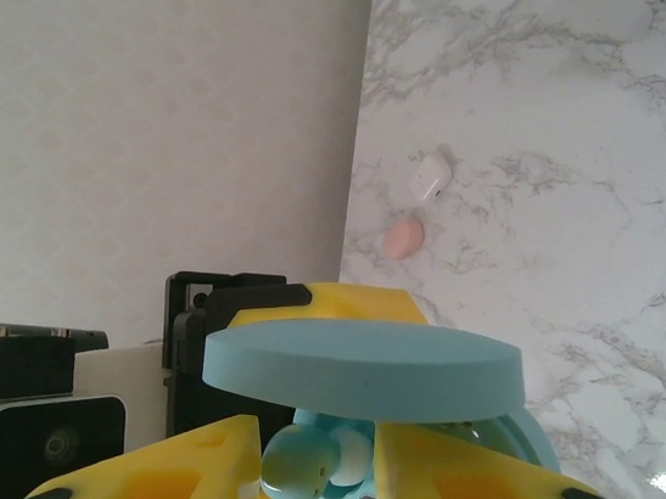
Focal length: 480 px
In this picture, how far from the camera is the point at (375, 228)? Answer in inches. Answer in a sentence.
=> The point at (375, 228) sits about 26.5 inches away.
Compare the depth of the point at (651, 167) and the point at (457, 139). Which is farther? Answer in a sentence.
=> I think the point at (457, 139).
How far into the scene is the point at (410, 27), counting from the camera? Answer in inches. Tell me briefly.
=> About 24.3 inches from the camera.
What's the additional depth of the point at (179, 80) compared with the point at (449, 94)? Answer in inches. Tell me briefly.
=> Roughly 4.2 inches farther from the camera.
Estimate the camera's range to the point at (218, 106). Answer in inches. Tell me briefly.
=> Close to 27.0 inches.
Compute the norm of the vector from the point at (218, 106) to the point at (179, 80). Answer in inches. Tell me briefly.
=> Best guess: 2.5 inches.
